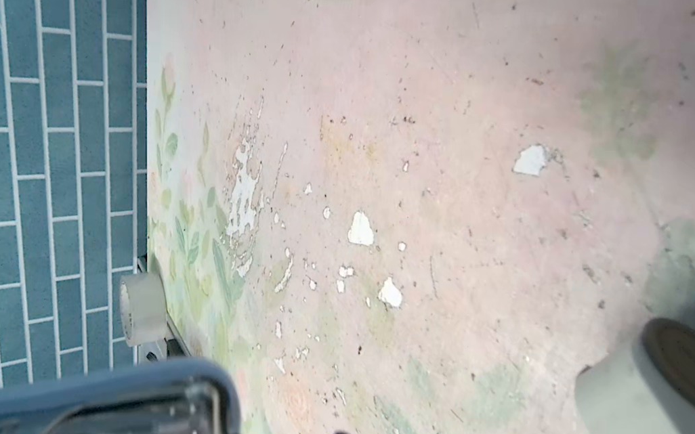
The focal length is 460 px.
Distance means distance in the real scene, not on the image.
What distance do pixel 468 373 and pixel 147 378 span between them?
0.455 ft

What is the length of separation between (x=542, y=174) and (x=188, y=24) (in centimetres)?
39.1

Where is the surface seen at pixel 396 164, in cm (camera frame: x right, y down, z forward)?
(2.2, -2.4, 22.5)

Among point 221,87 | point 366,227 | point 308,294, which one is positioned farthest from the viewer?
point 221,87

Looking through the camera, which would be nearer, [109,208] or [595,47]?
[595,47]

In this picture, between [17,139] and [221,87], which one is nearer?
[221,87]

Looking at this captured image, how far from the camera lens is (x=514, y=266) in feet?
0.60

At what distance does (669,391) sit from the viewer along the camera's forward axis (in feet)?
0.40

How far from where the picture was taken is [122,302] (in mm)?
620

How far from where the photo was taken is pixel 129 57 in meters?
0.62

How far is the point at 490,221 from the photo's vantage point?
0.617 feet

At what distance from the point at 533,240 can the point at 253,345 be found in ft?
0.86

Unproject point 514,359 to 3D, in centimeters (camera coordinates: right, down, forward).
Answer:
(6.0, 5.0, 18.6)

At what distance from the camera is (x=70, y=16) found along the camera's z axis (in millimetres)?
558

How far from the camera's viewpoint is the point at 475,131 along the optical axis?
7.42 inches

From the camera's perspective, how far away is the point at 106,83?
24.11 inches

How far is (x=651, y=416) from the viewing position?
0.390 ft

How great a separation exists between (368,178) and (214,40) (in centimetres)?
23.5

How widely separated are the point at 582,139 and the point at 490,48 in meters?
0.05

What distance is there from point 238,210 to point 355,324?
163 mm

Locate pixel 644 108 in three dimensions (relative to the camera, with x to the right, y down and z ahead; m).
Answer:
(0.083, -0.030, 0.144)

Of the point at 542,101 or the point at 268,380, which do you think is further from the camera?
the point at 268,380

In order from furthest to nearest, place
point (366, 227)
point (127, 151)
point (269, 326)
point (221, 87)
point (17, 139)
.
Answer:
point (127, 151), point (17, 139), point (221, 87), point (269, 326), point (366, 227)
